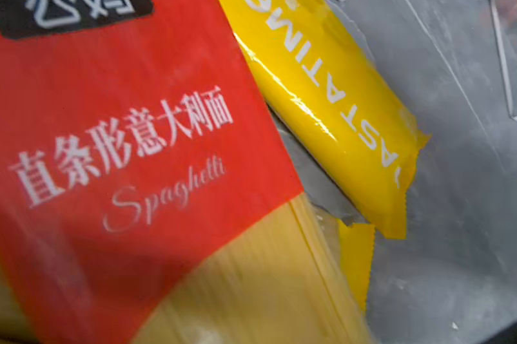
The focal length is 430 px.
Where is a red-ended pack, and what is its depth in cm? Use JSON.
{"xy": [42, 17], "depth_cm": 10.6}
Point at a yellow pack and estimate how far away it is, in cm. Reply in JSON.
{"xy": [330, 97], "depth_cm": 22.0}
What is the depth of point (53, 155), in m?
0.103
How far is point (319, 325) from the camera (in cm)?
14.5
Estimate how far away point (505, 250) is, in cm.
38.7
